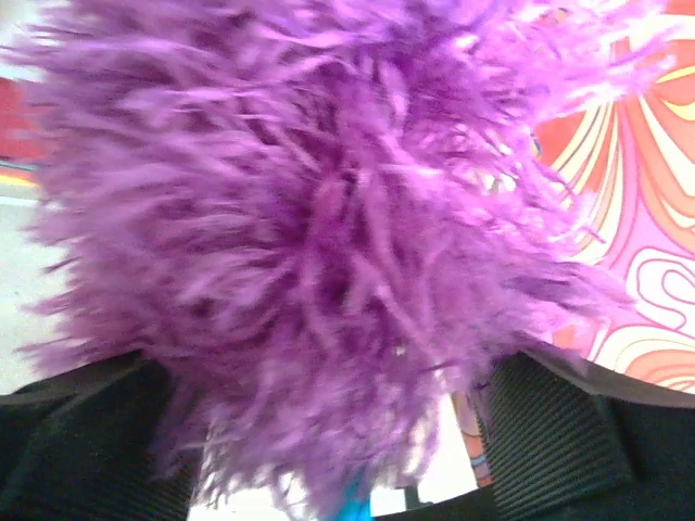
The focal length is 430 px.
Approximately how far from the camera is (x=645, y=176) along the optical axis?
0.639 m

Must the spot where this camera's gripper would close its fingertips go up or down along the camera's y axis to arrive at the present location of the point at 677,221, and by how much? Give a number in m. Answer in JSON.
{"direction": "up", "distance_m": 0.073}

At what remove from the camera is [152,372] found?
0.098m

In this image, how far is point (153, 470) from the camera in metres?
0.101

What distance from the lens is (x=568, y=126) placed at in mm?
730

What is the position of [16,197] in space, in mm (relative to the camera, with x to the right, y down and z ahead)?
(-242, -46, 308)

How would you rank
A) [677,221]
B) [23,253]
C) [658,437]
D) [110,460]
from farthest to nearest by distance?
[677,221]
[23,253]
[110,460]
[658,437]

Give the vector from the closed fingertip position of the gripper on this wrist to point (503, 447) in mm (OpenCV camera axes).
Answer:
(46, 35, -30)

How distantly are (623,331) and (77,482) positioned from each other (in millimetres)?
734

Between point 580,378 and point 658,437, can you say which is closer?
point 658,437

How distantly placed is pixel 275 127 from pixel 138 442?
2.97 inches

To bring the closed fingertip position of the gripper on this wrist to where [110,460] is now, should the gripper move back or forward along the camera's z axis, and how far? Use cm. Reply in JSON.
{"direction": "back", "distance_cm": 6.6}

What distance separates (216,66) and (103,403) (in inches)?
2.76

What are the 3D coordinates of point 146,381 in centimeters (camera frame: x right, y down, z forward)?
(-4.6, 2.7, 9.6)

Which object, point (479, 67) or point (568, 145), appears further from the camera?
point (568, 145)

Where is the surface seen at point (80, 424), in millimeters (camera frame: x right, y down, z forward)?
(-47, 29, 74)

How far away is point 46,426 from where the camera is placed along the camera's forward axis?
0.065 m

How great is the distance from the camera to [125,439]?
8.9cm

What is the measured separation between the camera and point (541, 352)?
3.94 inches

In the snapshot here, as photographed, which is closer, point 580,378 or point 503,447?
point 580,378

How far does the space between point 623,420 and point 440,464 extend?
662 millimetres

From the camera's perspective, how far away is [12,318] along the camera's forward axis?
374 mm

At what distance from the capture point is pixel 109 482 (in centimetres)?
8.3

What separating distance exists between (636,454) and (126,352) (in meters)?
0.100

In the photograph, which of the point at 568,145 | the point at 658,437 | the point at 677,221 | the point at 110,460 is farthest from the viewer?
the point at 568,145

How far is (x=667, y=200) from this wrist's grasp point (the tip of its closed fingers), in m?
0.673

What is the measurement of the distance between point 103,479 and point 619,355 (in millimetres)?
736
